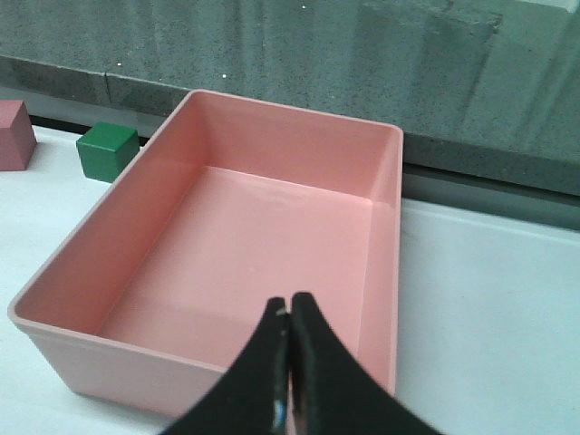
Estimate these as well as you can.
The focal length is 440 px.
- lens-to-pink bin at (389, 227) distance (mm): 390
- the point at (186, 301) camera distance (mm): 394
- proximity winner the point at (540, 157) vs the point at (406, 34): point at (540, 157)
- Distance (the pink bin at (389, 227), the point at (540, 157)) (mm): 202
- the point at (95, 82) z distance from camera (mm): 532
